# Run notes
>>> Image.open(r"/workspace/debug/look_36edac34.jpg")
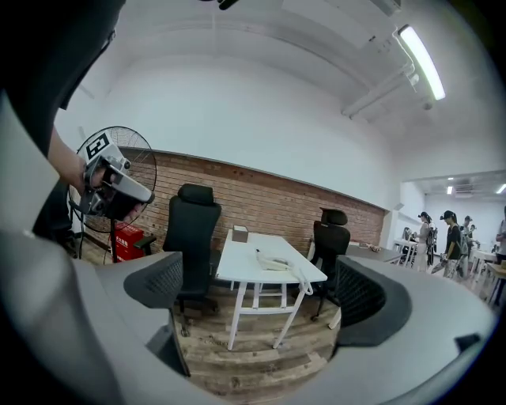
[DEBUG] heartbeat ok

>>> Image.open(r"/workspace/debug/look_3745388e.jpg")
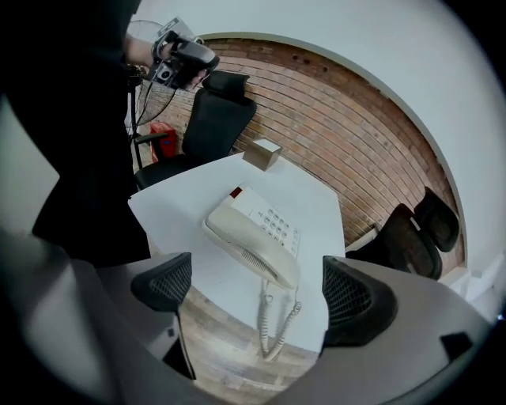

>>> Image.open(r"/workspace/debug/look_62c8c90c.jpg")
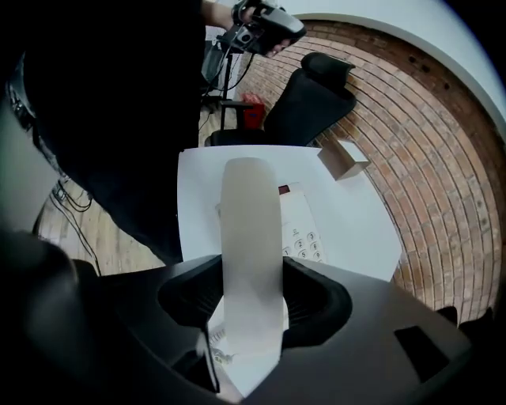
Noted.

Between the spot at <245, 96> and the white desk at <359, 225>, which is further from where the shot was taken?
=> spot at <245, 96>
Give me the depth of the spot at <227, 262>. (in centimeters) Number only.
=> 8.5
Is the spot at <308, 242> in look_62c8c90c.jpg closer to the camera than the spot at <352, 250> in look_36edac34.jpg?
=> Yep.
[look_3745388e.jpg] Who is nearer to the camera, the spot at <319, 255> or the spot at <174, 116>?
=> spot at <319, 255>
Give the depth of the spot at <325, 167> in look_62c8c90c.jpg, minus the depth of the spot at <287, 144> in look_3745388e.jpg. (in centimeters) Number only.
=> -35.2
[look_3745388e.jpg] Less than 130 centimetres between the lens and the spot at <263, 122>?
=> Yep.
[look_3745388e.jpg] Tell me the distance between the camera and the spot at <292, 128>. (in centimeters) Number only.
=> 69.7
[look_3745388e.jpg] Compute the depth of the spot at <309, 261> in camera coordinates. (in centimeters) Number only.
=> 28.8
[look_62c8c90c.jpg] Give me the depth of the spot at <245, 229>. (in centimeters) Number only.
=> 9.2
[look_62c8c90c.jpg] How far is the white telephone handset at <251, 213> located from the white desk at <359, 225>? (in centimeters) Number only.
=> 42.7
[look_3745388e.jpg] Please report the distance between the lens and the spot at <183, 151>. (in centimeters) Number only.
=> 93.1
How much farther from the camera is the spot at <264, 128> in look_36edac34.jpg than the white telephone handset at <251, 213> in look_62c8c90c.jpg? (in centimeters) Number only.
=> 113.5
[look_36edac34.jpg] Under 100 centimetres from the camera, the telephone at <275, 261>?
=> Yep.
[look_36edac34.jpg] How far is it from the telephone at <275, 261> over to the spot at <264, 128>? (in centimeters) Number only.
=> 129.8
